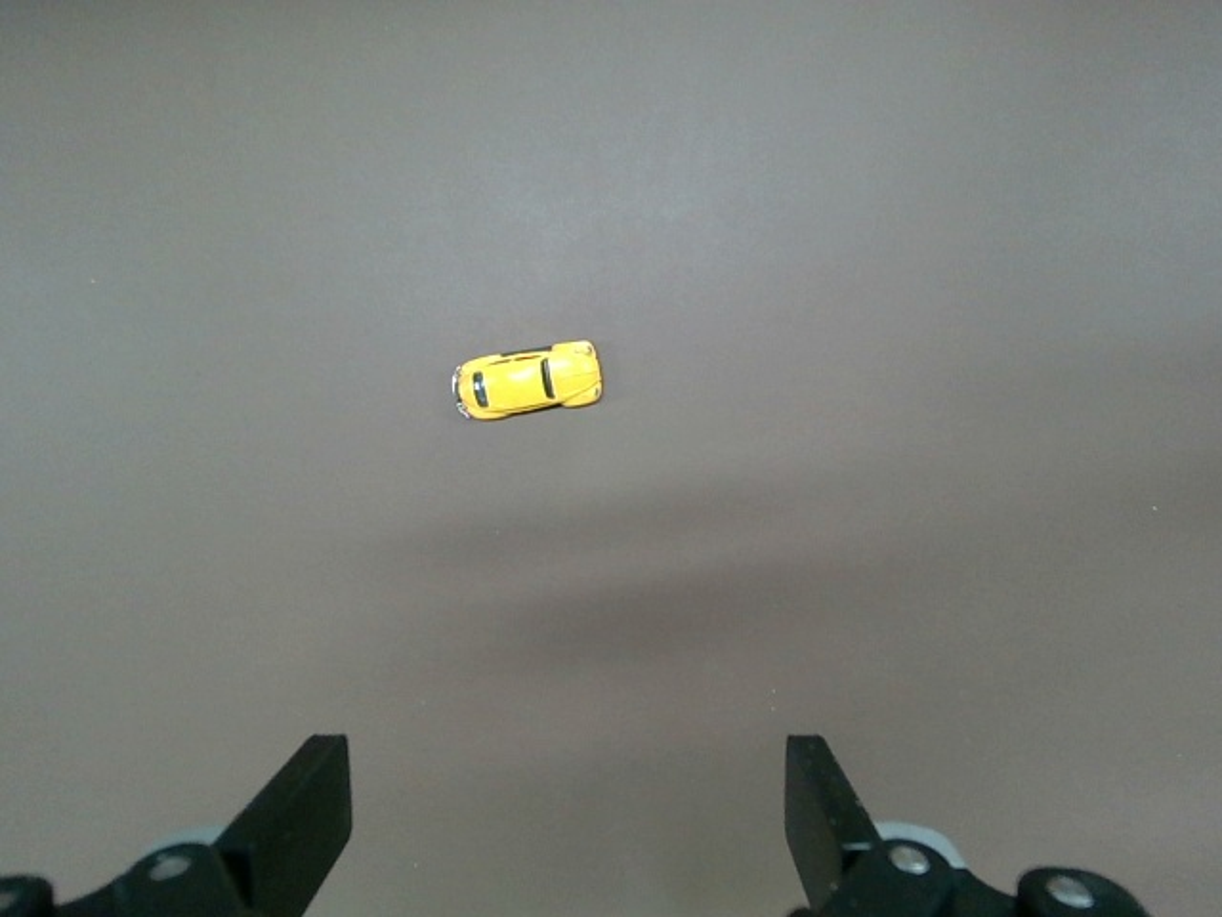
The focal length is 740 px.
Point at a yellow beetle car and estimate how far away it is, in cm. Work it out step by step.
Position in the image: (510, 383)
Edges: (453, 392), (600, 370)
Size in pixels = sqrt((600 - 453)^2 + (392 - 370)^2) = 149 px
True size: about 11.1 cm
Depth = focal length * true size / size in pixels = 740 * 11.1 / 149 = 55.1 cm
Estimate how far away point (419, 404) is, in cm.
56.8
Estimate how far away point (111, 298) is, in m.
0.55
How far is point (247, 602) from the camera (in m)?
0.59
